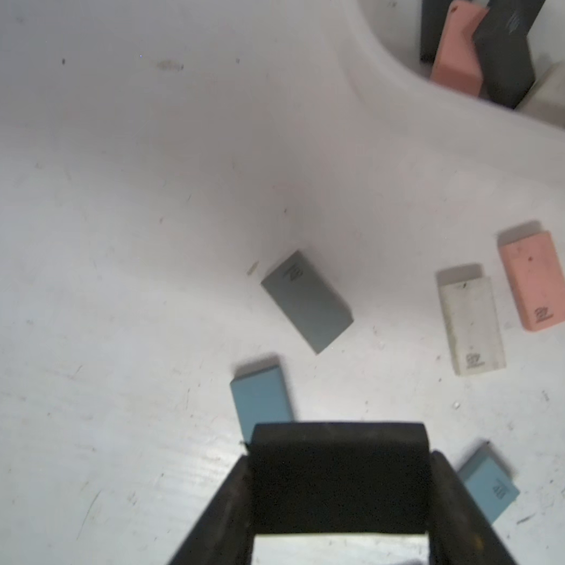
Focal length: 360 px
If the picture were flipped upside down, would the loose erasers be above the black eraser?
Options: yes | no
no
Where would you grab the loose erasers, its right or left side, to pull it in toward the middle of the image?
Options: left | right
left
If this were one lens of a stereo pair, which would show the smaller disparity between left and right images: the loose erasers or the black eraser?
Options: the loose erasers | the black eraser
the loose erasers
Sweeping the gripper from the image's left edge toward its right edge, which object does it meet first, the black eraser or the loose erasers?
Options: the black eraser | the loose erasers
the black eraser
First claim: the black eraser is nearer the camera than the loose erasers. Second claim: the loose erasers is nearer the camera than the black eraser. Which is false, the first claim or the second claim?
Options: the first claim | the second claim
the second claim
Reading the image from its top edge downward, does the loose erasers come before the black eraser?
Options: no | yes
yes
